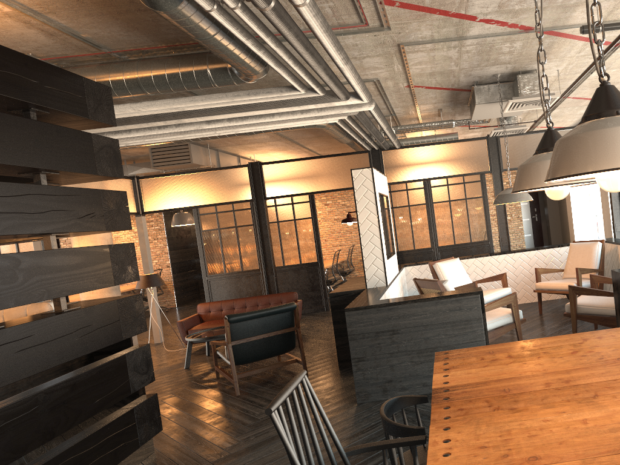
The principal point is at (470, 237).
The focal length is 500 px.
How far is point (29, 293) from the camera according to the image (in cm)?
279

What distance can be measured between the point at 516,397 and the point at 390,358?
2.57 m

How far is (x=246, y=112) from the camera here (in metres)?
4.86

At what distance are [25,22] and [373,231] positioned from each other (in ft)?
10.2

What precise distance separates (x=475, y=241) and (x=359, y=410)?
565 centimetres

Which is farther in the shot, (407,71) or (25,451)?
(407,71)

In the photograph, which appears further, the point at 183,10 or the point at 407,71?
the point at 407,71

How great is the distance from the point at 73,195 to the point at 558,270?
217 inches

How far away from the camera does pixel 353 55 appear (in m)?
4.73

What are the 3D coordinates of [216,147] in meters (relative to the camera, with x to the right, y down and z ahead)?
(-4.24, -1.51, 8.43)

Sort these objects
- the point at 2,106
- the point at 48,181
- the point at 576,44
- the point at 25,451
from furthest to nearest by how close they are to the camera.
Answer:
the point at 576,44 > the point at 48,181 > the point at 2,106 > the point at 25,451

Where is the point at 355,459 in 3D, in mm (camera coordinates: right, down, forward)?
(-737, 1442, 3276)

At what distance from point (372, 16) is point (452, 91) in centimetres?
272

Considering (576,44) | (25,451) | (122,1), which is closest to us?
(25,451)

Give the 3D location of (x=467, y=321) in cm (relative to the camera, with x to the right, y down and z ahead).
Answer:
(-2, 72, 431)

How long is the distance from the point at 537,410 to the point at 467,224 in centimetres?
783

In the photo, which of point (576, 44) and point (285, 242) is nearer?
point (576, 44)

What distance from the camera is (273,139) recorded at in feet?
27.4

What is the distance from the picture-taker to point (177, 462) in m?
3.56

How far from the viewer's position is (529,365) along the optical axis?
2.26m

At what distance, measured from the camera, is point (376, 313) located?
14.0 ft

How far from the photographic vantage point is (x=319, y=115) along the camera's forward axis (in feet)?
17.6

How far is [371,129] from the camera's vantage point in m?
6.41
